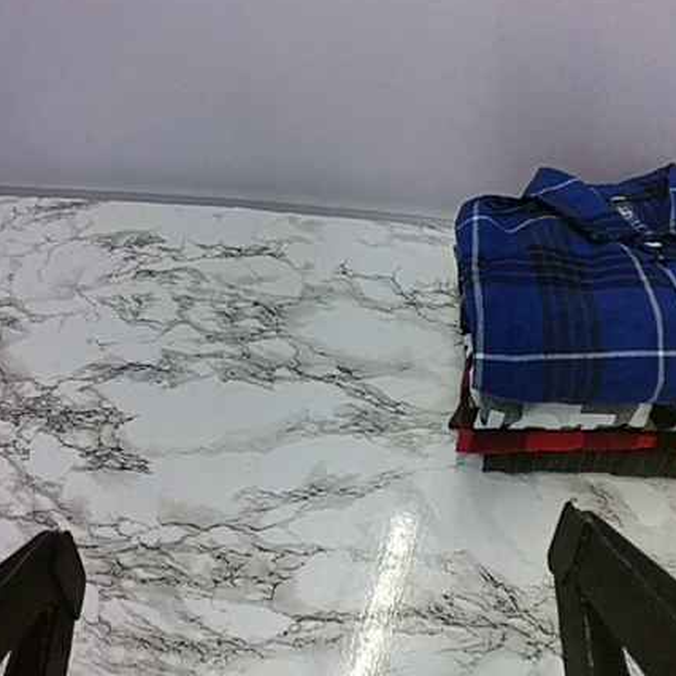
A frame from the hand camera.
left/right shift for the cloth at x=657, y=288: right: 20.8 centimetres
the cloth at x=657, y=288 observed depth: 27.2 centimetres
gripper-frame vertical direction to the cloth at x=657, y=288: down
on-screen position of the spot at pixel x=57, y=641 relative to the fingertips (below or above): below
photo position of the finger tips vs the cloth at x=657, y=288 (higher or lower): lower
